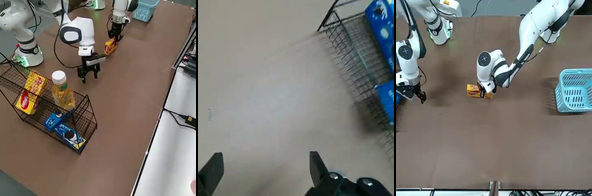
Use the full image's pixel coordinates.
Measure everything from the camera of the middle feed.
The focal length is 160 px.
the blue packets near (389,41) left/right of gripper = Right
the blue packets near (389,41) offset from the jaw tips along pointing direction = 16.8 centimetres
